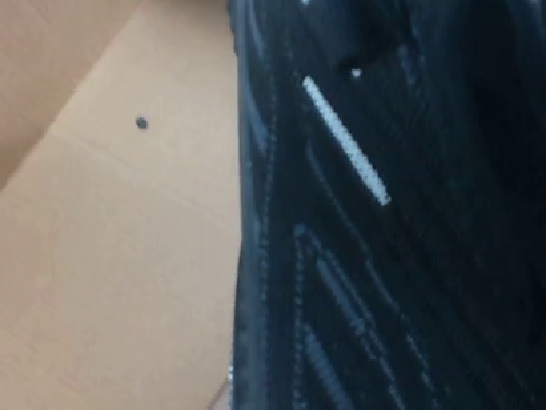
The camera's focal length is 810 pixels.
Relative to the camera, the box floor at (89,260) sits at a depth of 397 mm.
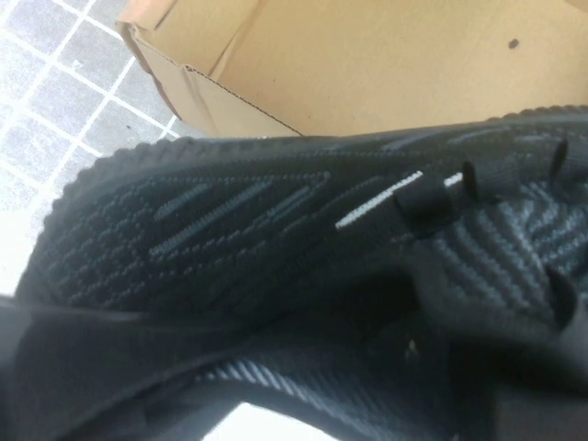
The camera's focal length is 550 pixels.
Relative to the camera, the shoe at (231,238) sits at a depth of 108 mm.
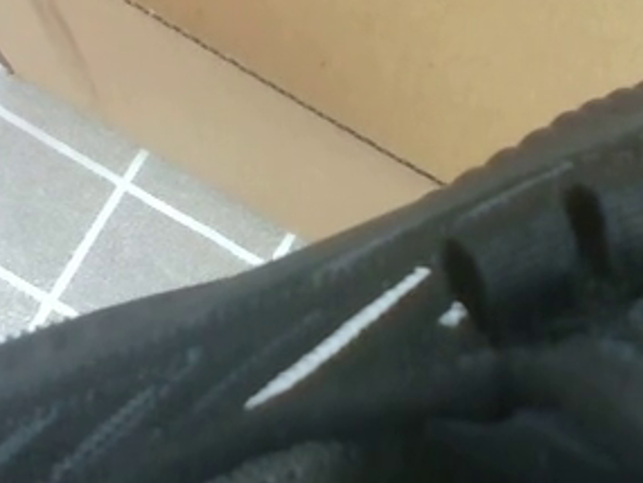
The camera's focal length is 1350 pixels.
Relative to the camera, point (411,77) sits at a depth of 389 mm.
